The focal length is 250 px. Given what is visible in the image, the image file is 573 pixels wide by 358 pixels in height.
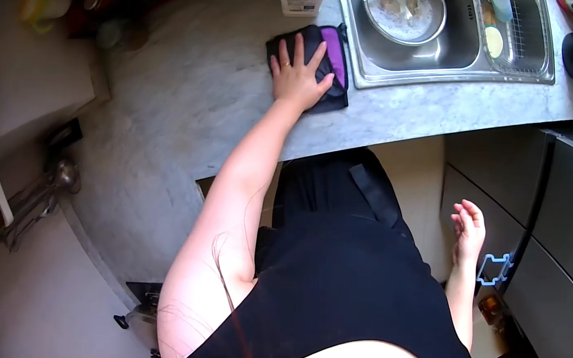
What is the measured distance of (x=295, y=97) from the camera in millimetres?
478

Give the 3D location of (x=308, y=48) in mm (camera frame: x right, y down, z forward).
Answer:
(40, -276, 472)

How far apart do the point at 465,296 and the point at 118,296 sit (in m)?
1.336

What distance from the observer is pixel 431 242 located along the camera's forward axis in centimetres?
159.0

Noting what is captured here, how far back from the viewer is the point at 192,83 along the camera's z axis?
0.538 metres

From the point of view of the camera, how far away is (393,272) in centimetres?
26.3

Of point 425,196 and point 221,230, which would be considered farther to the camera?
point 425,196

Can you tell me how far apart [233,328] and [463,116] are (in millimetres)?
684

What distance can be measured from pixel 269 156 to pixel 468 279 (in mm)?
441

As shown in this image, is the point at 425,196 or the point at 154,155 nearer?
the point at 154,155

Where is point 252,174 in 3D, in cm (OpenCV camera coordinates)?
(-5.1, -0.7, 37.2)

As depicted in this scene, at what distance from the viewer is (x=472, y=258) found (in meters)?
0.362

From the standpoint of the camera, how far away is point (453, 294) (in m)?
0.359

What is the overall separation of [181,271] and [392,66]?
0.795 metres

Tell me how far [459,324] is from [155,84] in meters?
0.863

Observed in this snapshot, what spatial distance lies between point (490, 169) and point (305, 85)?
4.718ft

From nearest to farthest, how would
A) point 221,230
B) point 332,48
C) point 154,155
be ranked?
point 221,230 → point 332,48 → point 154,155

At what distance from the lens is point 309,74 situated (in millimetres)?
491

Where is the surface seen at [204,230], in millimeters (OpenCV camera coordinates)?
(-95, 58, 271)

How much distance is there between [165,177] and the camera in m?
0.646

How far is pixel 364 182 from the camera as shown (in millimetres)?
497

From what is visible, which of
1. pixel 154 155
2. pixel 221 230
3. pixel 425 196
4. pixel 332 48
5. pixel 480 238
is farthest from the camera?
pixel 425 196
